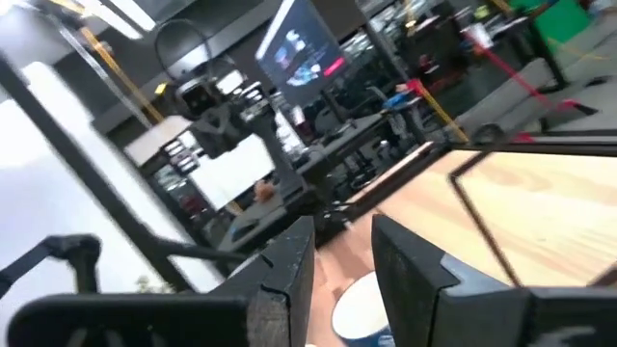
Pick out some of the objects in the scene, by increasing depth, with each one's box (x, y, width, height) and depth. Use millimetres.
white and blue cup: [332, 272, 63, 75], 266 mm
black monitor: [255, 0, 91, 106], 1236 mm

